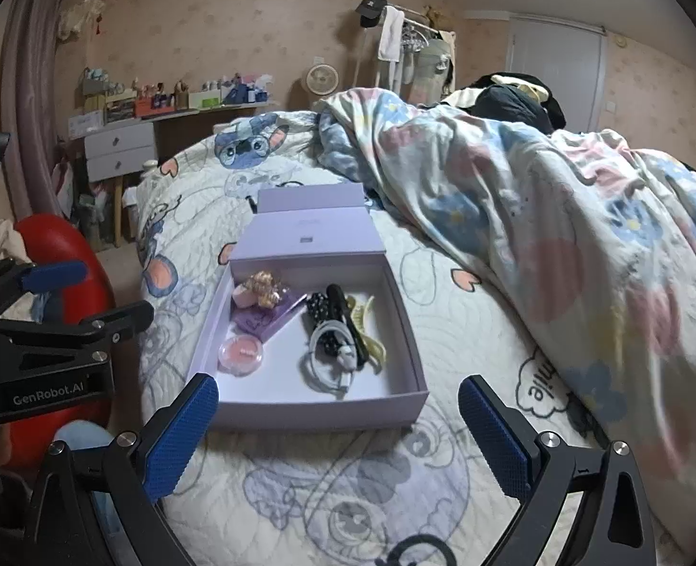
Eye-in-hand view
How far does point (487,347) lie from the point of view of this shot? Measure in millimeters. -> 347
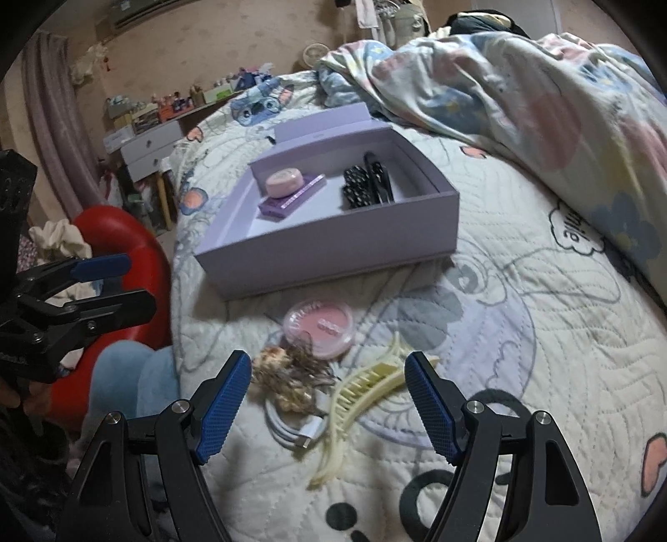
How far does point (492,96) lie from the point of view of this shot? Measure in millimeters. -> 283
